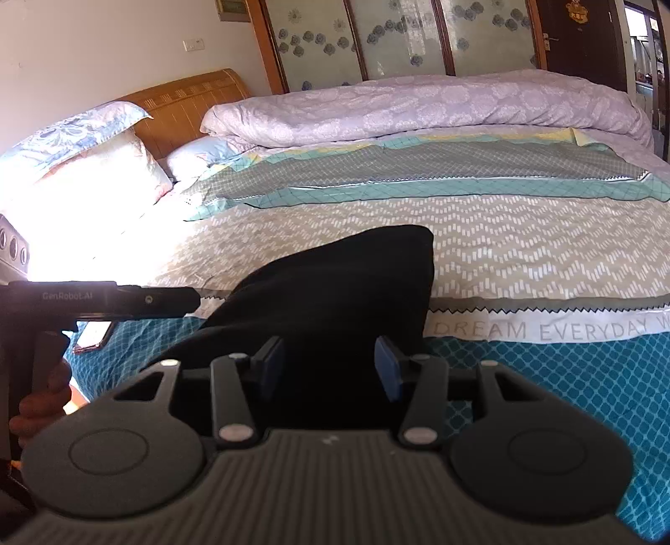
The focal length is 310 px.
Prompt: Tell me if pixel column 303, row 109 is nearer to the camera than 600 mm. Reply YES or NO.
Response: NO

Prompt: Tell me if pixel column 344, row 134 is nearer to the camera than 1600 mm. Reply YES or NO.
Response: YES

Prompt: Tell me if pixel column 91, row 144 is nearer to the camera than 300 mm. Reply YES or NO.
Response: NO

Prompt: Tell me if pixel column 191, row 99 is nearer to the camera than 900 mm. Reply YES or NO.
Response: NO

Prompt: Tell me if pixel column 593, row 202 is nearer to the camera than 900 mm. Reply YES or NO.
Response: YES

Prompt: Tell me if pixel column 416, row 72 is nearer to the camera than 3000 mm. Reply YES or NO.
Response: YES

